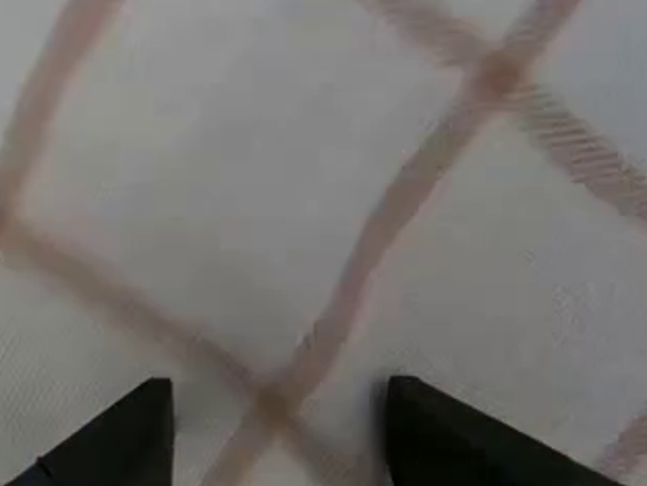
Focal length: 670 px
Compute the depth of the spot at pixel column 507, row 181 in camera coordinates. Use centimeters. 11.7 centimeters
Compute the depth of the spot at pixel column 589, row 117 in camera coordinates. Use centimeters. 11.8 centimeters
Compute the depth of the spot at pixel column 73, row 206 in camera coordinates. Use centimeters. 10.7 centimeters
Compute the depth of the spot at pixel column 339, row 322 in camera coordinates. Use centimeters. 11.2 centimeters
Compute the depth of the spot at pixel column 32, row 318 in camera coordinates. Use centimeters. 10.7 centimeters
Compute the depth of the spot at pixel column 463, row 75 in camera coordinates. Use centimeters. 11.6 centimeters
